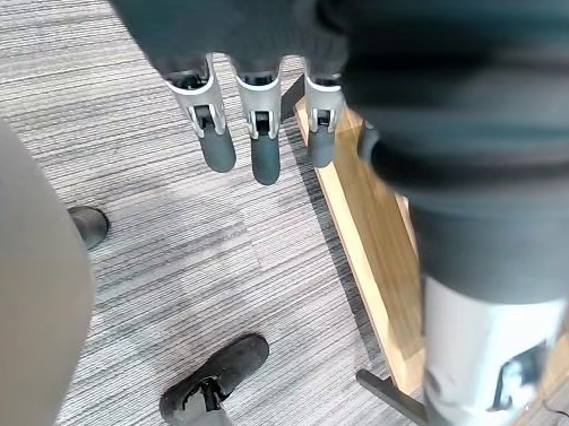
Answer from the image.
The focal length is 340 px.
> Are the camera and the spot at pixel (411,327) more than 900 mm apart?
no
> Work out how far the spot at pixel (27,174) is from the camera's viewpoint. Measure in millimeters. Roughly is fine.
roughly 163 mm
> 800 mm: is the spot at pixel (259,224) farther than that from the camera?
no
> Please give distance of the spot at pixel (411,327) from the spot at pixel (364,417). Measure in millimeters. Roughly is fine.
roughly 223 mm
> I'd like the distance from the camera to the spot at pixel (364,417). Measure in millimeters. Roughly is fine.
roughly 649 mm
> Along the camera's depth axis, how much farther is the spot at pixel (216,364) than the spot at pixel (9,311) (millimeters)? Roughly is fine.
roughly 404 mm
> Can you measure the spot at pixel (42,162) to the spot at pixel (9,311) (millimeters)? Roughly is fine.
roughly 430 mm
